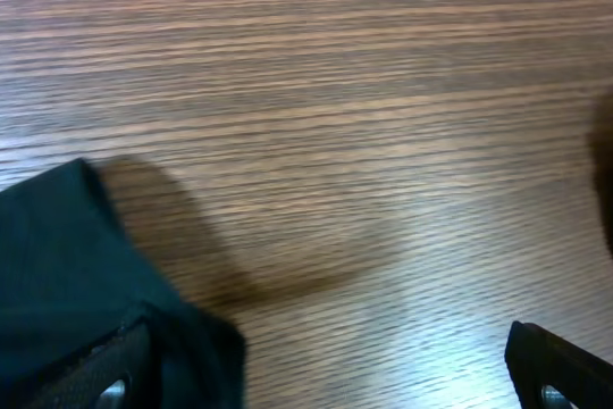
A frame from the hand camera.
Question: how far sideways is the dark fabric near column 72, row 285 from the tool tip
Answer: left 7.6 centimetres

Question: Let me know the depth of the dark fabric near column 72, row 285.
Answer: roughly 10.4 centimetres

